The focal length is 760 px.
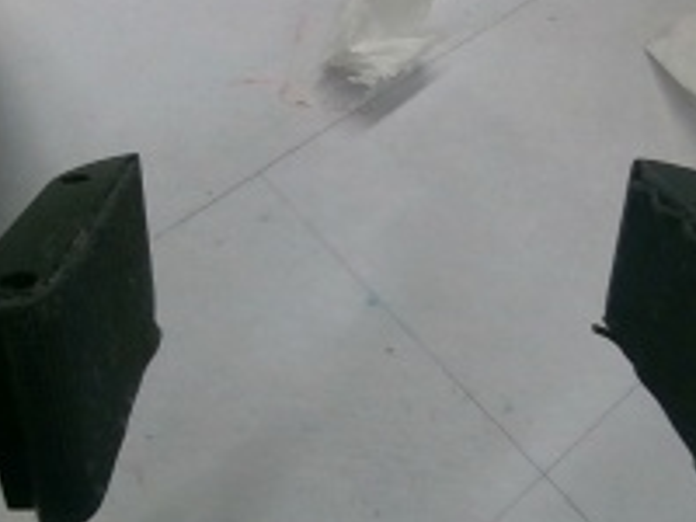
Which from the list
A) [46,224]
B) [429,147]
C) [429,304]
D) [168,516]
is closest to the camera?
[46,224]

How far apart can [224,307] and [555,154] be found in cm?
8.9

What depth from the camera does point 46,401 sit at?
0.251ft

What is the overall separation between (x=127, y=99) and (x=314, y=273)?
0.068 metres

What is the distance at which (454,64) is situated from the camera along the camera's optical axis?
0.656ft

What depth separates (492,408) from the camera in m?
0.154

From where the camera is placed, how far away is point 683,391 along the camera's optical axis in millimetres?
93

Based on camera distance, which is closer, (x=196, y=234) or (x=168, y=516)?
(x=168, y=516)

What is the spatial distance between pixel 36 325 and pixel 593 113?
15.8cm

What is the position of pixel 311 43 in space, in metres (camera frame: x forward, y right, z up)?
(0.202, -0.010, 0.058)

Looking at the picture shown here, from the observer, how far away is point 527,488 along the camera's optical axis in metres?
0.147

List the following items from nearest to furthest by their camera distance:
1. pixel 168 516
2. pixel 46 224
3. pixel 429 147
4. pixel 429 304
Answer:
pixel 46 224, pixel 168 516, pixel 429 304, pixel 429 147

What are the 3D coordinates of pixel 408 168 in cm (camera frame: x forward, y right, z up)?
(18.3, 1.5, 2.2)

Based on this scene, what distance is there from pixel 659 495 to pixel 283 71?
13.2 centimetres

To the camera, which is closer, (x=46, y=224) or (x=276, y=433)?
(x=46, y=224)

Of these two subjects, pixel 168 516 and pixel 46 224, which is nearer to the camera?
pixel 46 224

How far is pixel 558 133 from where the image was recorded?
19.0cm

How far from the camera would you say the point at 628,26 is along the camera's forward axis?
21.0 centimetres

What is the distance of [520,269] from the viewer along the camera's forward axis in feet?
0.560

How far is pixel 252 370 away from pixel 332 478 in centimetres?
2.8

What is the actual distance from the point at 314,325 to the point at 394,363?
0.062ft

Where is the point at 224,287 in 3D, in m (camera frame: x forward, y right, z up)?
(0.165, -0.027, -0.006)

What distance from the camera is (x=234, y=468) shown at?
5.74 inches
